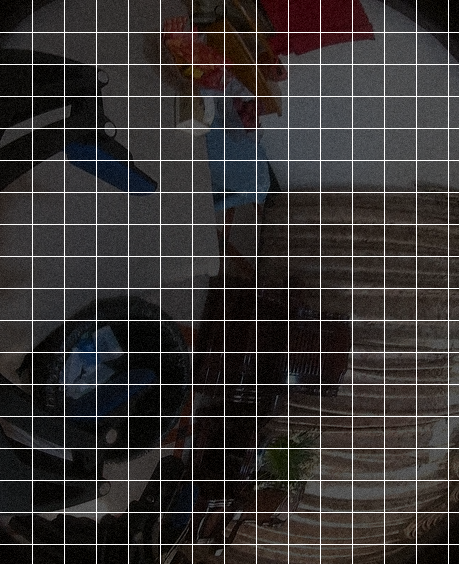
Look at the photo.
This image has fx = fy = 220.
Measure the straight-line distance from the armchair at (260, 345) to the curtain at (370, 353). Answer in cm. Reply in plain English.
They're about 100 centimeters apart.
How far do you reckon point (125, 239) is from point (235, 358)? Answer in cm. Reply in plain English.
Best guess: 103 centimeters.
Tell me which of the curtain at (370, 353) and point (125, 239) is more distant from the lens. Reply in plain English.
It would be the curtain at (370, 353).
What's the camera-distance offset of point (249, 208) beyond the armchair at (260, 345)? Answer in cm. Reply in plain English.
Roughly 59 centimeters.
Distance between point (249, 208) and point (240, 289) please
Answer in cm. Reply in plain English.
Best guess: 101 centimeters.
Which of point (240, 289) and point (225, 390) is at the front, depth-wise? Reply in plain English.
Point (225, 390) is in front.
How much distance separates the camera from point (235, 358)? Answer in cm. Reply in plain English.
The camera is 120 centimeters from point (235, 358).
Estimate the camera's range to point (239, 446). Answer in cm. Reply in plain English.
Estimated at 161 centimeters.
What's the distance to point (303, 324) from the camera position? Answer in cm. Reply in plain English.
The camera is 165 centimeters from point (303, 324).
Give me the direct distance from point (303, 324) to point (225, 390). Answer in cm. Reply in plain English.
About 87 centimeters.
